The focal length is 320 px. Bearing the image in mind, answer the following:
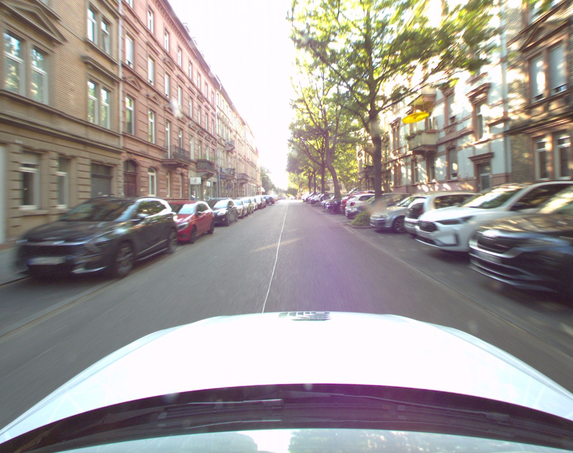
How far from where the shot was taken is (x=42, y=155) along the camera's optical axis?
11.6 meters

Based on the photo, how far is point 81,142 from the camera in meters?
13.3

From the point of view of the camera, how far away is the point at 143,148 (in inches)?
760

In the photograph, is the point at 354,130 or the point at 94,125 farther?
the point at 354,130

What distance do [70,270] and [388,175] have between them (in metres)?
32.9

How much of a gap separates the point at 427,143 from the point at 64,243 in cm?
2264

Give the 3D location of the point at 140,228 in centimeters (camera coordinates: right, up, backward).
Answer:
(-335, -1, -747)

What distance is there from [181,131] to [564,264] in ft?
88.8

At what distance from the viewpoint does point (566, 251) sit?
369 cm

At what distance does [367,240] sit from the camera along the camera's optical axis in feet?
34.3

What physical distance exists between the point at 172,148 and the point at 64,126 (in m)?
11.6

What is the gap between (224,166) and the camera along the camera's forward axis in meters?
42.6

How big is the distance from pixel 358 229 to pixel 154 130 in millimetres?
15685

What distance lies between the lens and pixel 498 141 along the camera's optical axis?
15.6 m

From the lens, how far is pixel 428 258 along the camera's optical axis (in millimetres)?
7251

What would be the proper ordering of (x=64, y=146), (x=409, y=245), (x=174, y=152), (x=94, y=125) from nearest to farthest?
(x=409, y=245) < (x=64, y=146) < (x=94, y=125) < (x=174, y=152)

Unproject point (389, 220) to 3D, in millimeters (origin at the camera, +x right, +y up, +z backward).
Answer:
(3845, 225, -11603)

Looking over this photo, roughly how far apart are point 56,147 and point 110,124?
14.3ft

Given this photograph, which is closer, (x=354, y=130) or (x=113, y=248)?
(x=113, y=248)

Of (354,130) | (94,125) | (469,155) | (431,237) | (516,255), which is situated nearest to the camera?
(516,255)

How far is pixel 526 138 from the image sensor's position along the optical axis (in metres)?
13.7

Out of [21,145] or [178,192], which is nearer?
[21,145]

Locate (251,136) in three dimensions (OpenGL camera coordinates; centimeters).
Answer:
(-821, 2118, -7333)
